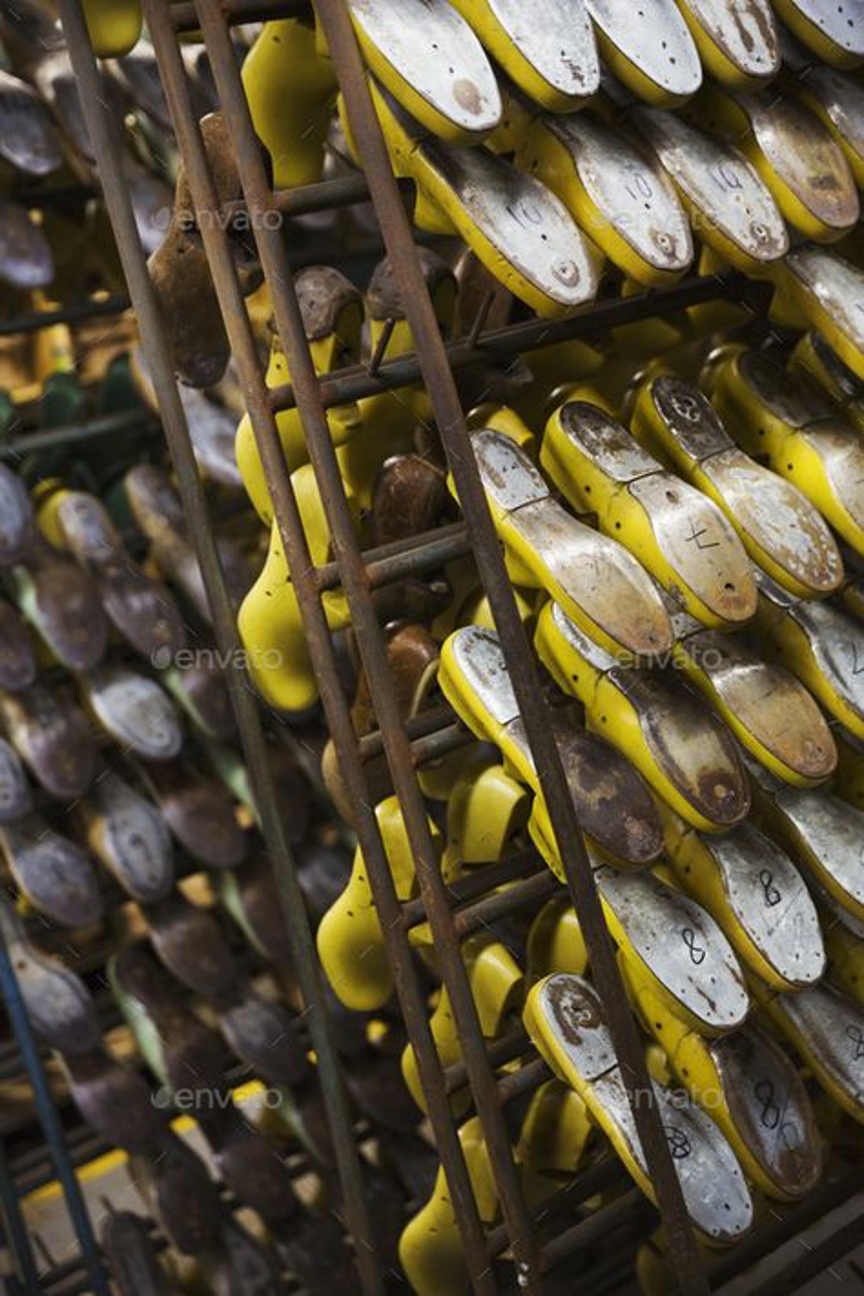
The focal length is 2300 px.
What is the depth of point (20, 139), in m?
2.373
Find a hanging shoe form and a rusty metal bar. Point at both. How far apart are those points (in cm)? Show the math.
Hanging shoe form: at (611, 1110), depth ≈ 183.8 cm
Rusty metal bar: at (529, 336), depth ≈ 192.2 cm
Difference in the image plane ≈ 63.4 cm
Depth difference = 192.2 - 183.8 = 8.4 cm
Distance = √(difference in the image plane² + depth difference²) = √(63.4² + 8.4²) = 64.0 cm
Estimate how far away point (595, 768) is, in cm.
184.4
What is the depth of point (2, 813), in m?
2.386
